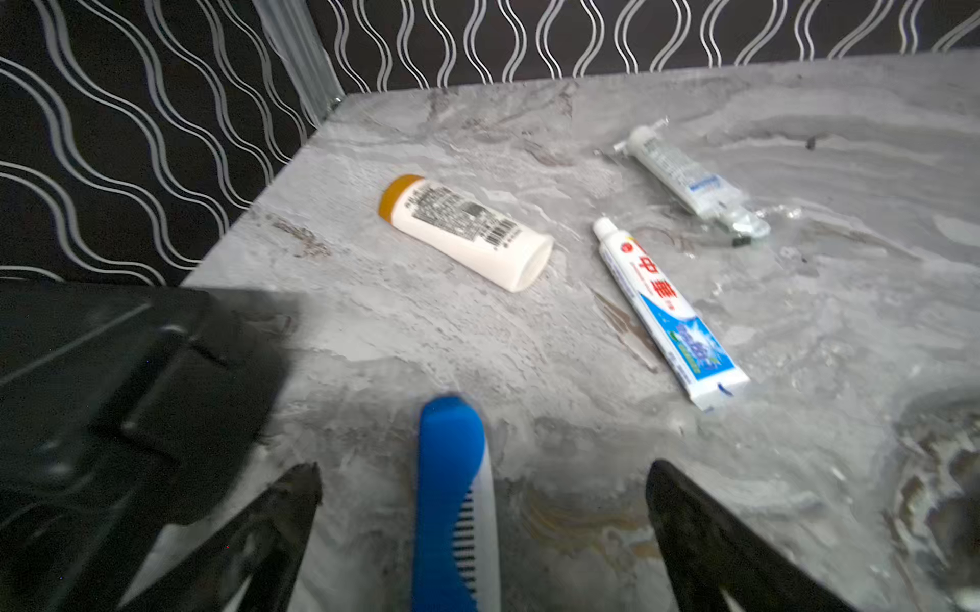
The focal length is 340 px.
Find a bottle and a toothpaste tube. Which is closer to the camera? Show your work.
Bottle: at (498, 247), depth: about 18.4 cm
Toothpaste tube: at (706, 371), depth: about 14.4 cm
Comparison: 14.4 < 18.4
Closer: toothpaste tube
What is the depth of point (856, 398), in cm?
13.7
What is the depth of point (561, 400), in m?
0.151
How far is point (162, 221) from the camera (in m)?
0.267
